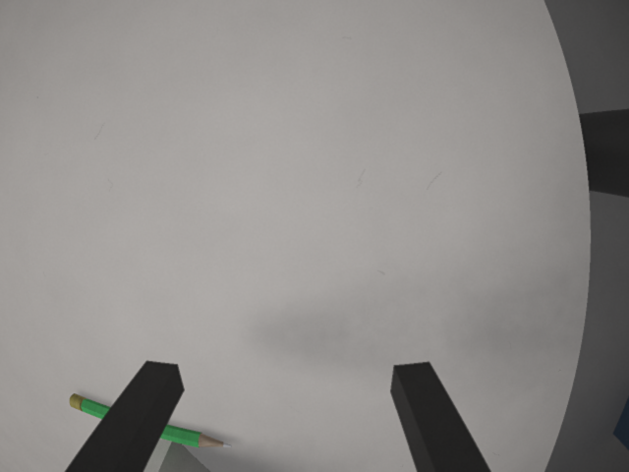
sideways offset the pencil at x=168, y=434 vs gripper
Options: 6.6 centimeters to the left | 6.6 centimeters to the right
6.6 centimeters to the left
How far forward until the jaws are level with the pencil at x=168, y=434? Use centimetres.
2.3 centimeters
is the spot at x=135, y=89 on the gripper's right side
Options: No | Yes
No
What move in the plane normal to the approach direction makes the tool tip face the spot at x=190, y=28 head-on?
Options: 3.8 centimeters to the left, 12.5 centimeters up | 3.8 centimeters to the right, 12.5 centimeters down | 3.8 centimeters to the left, 12.5 centimeters down | 3.8 centimeters to the right, 12.5 centimeters up
3.8 centimeters to the left, 12.5 centimeters up
